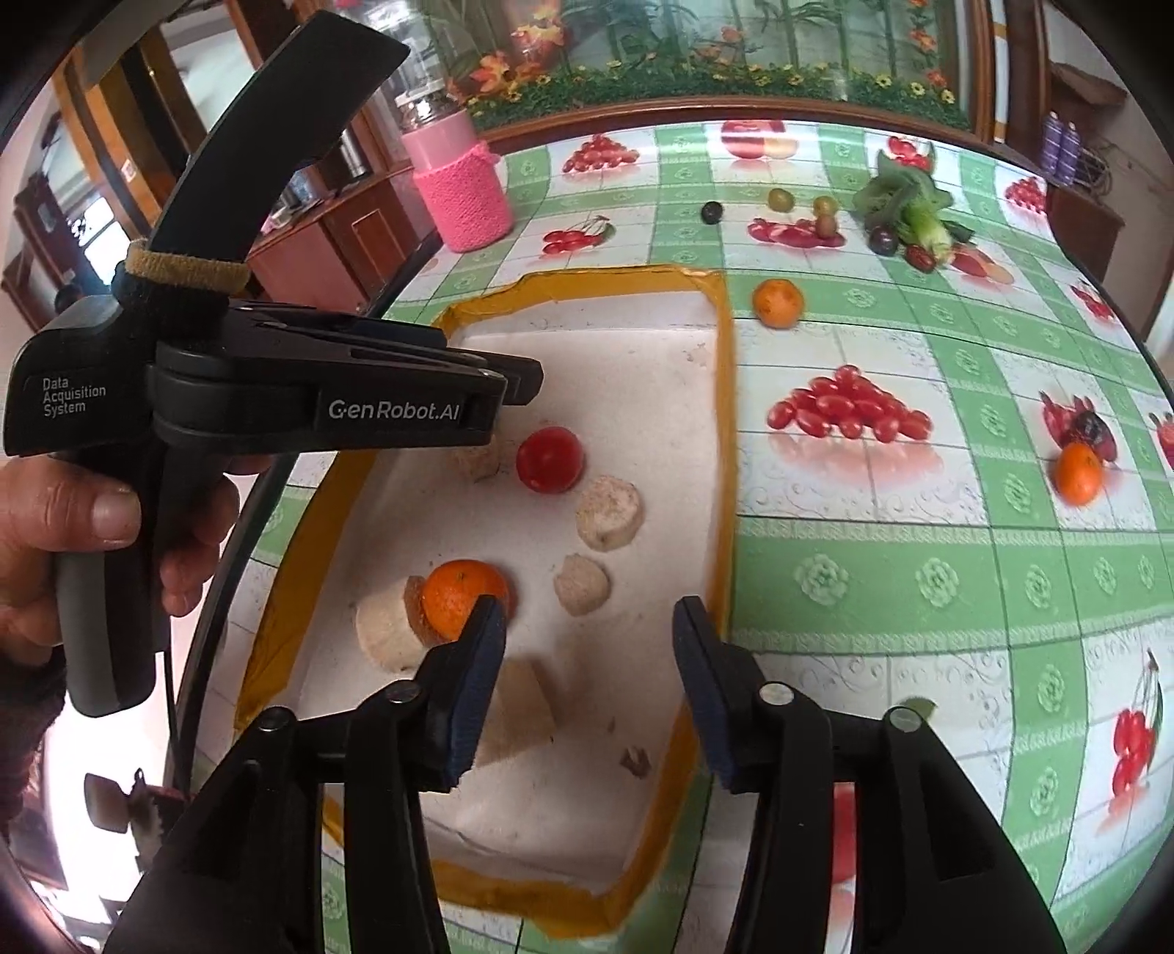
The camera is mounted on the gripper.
Quick one: depth of the red tomato at column 548, row 461? Use m. approximately 0.200 metres
Say the depth of the orange at column 450, row 591. Use m. approximately 0.167 metres
Please work out how wide the red tomato at column 548, row 461 is. Use m. approximately 0.031 metres
